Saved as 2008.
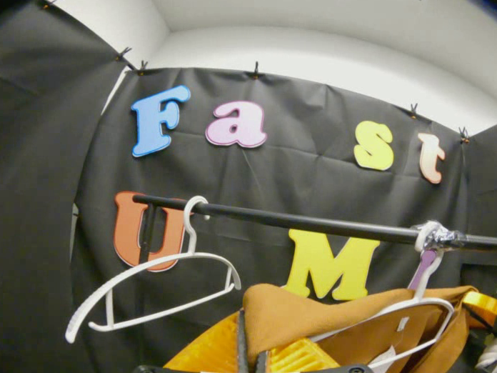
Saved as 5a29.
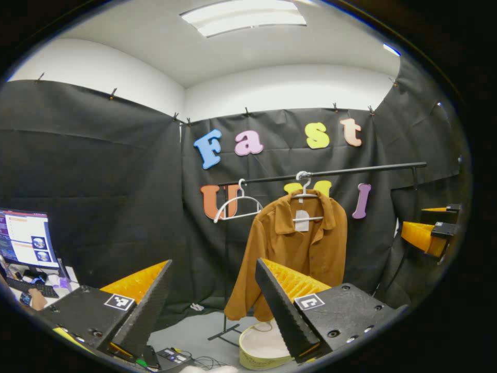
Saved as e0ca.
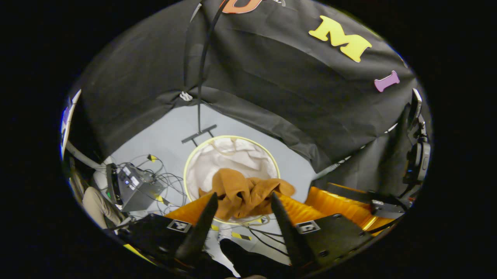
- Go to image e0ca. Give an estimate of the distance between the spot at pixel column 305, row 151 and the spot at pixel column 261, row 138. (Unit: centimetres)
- 33.5 cm
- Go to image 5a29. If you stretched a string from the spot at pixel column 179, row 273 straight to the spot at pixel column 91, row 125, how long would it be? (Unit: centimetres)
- 137.8 cm
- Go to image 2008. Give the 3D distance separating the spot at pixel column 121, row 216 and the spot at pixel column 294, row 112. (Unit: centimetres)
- 79.0 cm
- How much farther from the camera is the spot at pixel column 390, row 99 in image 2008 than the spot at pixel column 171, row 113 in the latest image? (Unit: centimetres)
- 13.2 cm
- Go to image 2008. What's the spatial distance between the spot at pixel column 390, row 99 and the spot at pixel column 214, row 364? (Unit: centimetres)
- 136.1 cm
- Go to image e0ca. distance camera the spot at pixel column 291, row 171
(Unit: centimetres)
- 80.0 cm
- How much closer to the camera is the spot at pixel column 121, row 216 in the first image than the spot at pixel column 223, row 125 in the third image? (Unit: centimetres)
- 16.2 cm
